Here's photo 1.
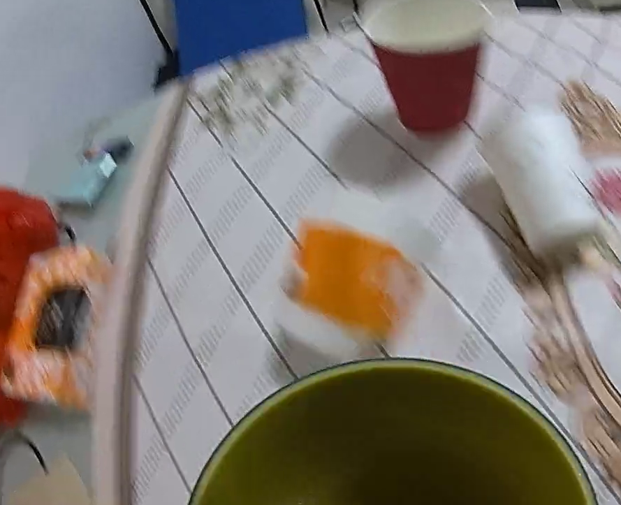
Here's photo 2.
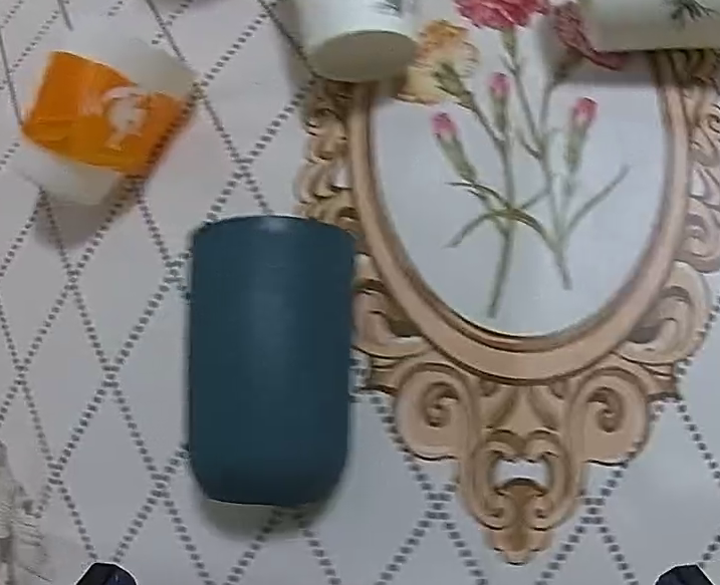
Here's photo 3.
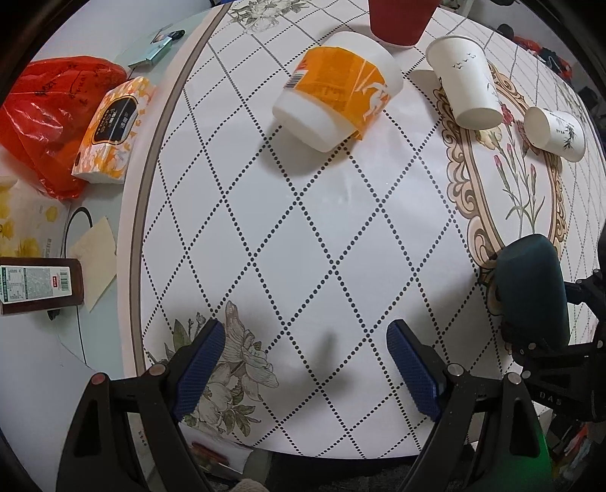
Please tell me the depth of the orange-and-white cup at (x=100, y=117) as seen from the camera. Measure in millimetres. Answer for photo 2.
about 267 mm
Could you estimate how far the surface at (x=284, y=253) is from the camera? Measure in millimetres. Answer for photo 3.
about 180 mm
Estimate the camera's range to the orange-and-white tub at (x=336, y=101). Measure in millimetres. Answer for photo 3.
about 120 mm
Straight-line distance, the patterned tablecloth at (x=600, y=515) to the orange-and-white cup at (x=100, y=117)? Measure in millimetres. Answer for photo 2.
about 286 mm
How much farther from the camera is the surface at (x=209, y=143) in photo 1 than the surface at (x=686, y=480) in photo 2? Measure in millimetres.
195 mm
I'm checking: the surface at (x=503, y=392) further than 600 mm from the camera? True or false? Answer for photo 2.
false
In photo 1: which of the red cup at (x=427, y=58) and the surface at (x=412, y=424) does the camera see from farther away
the red cup at (x=427, y=58)
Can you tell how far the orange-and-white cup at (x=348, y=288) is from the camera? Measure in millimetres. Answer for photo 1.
about 224 mm
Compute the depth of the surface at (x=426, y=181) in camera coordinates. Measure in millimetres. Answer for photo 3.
about 163 mm
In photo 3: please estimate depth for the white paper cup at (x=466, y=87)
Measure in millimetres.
about 117 mm
